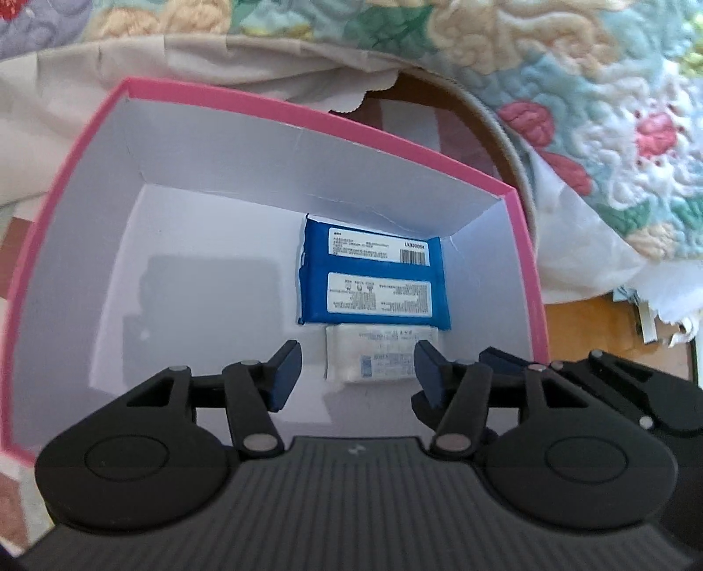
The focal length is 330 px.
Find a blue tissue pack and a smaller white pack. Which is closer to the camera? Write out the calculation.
Blue tissue pack: pixel (374, 276), depth ≈ 25.9 cm
Smaller white pack: pixel (377, 356), depth ≈ 23.1 cm
Depths: 23.1 < 25.9
Closer: smaller white pack
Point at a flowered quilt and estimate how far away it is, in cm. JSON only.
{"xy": [592, 110], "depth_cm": 15.3}
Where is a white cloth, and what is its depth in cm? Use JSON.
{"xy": [584, 254], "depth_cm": 26.6}
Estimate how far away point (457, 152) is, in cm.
25.7
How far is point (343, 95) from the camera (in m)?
0.240
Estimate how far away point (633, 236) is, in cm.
22.5
